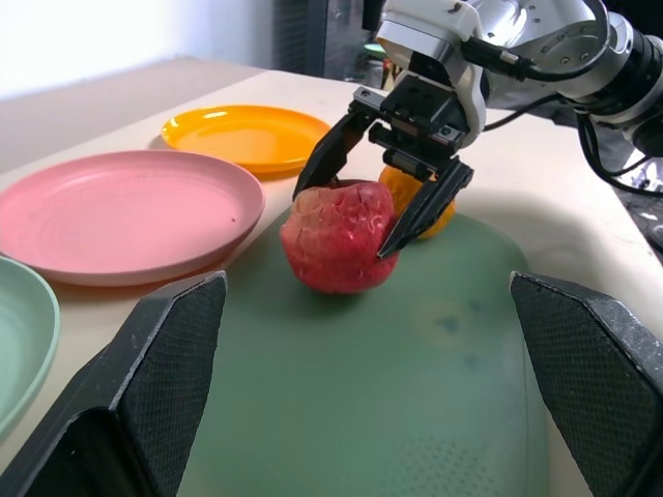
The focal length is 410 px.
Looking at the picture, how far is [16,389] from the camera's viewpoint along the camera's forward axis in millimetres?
193

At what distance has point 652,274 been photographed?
0.34 metres

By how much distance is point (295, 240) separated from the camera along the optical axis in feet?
0.80

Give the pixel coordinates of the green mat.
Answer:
(415, 393)

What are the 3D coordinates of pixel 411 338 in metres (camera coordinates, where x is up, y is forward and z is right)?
(-0.054, 0.249, 0.049)

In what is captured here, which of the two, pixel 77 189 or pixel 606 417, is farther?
pixel 77 189

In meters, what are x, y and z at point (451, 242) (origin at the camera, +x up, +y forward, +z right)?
(0.006, 0.341, 0.100)

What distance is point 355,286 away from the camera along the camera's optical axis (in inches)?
9.45

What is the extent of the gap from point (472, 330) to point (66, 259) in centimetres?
27.5

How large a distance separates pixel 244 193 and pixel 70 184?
15.1cm

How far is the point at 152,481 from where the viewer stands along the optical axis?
2.48 inches

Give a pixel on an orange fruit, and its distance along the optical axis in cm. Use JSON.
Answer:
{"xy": [398, 184], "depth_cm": 31.5}

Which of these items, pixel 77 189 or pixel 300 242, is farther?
pixel 77 189

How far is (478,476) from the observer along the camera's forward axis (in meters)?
0.18

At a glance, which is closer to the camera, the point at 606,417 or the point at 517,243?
the point at 606,417

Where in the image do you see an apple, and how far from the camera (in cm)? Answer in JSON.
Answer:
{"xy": [341, 236], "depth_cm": 22.8}

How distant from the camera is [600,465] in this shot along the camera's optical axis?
0.225 ft

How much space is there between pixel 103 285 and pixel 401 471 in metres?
0.20

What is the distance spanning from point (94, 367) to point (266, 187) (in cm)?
34.7

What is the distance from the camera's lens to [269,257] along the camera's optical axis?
11.99 inches
